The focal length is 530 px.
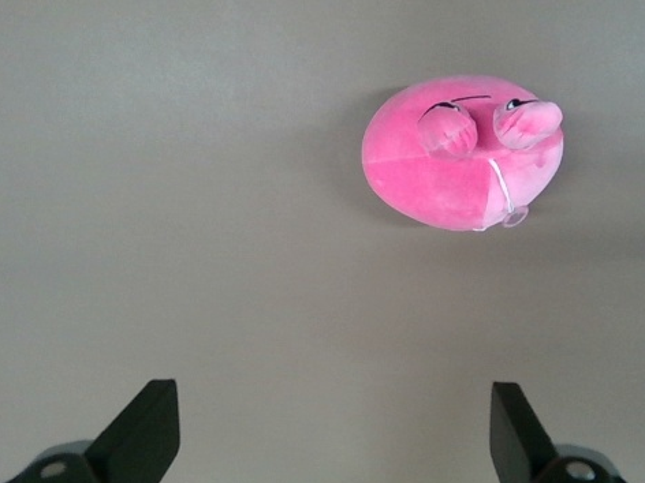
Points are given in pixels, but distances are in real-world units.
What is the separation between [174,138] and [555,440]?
1.889 feet

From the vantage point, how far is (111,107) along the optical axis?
593 millimetres

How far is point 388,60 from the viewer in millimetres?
549

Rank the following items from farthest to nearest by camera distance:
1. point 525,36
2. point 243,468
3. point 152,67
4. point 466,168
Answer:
point 243,468 → point 152,67 → point 525,36 → point 466,168

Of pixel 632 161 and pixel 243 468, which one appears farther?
pixel 243 468

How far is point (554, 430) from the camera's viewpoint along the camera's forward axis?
0.635 m

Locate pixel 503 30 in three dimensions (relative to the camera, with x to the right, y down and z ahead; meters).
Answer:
(0.189, -0.221, 0.529)

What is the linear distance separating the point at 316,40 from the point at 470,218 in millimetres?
252

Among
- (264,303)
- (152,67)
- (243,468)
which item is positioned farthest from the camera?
(243,468)

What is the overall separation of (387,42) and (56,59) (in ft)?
1.175

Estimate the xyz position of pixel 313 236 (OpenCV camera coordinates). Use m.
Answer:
(-0.009, -0.006, 0.606)

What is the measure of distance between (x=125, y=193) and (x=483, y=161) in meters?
0.403

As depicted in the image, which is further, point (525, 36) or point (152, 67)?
point (152, 67)

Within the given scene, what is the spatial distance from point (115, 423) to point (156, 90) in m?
0.516

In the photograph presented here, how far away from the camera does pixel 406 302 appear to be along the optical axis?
614mm

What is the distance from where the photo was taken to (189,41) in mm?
566

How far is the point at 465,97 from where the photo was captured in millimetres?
434

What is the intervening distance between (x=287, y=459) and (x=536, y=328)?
13.63 inches

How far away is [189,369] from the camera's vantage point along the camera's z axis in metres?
0.662

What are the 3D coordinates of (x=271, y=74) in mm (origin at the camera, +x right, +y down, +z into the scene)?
(-54, -180, 566)

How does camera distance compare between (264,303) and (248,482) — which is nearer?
(264,303)

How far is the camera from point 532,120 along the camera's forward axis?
14.80 inches

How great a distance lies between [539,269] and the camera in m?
0.588
